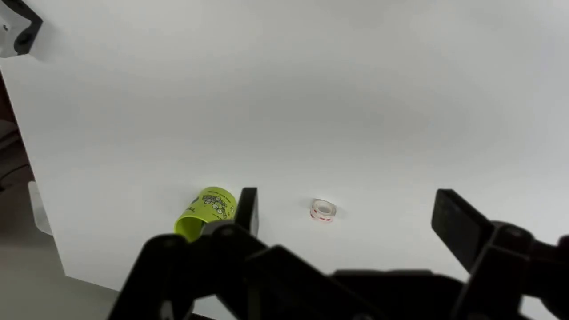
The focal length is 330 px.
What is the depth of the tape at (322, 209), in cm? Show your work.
Real size ≈ 4.7 cm
Opposite edges: (311, 207), (335, 215)
Apparent size = √((335 - 311)² + (215 - 207)²) = 25 px
Distance from the camera = focal length × real size / apparent size = 330 × 4.7 / 25 = 62.0 cm
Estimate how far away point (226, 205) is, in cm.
60.7
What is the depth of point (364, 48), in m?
0.455
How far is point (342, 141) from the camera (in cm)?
52.9
